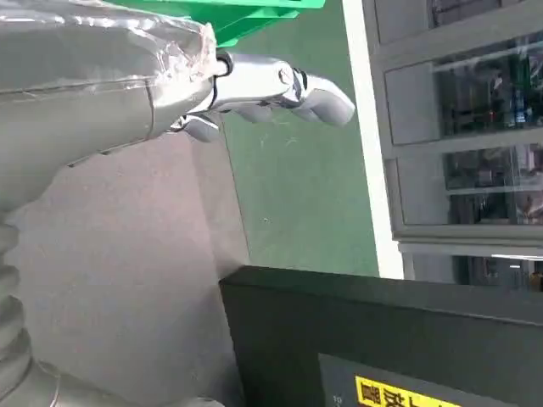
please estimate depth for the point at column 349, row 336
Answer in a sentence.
The z-distance from the camera to the point at column 349, row 336 is 9.7 inches.

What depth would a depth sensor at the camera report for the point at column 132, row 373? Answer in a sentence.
From the lens, the point at column 132, row 373 is about 9.8 inches away.

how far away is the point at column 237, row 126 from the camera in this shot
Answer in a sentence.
In camera coordinates, the point at column 237, row 126 has a depth of 15.0 inches.

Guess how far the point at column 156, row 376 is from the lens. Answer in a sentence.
Seen from the camera, the point at column 156, row 376 lies at a depth of 10.4 inches.

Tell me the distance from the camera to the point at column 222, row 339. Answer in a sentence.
From the look of it, the point at column 222, row 339 is 12.5 inches from the camera.

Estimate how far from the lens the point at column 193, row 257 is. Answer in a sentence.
From where the picture was taken, the point at column 193, row 257 is about 11.7 inches away.

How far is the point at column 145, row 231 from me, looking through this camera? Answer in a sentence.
Looking through the camera, the point at column 145, row 231 is about 10.3 inches away.

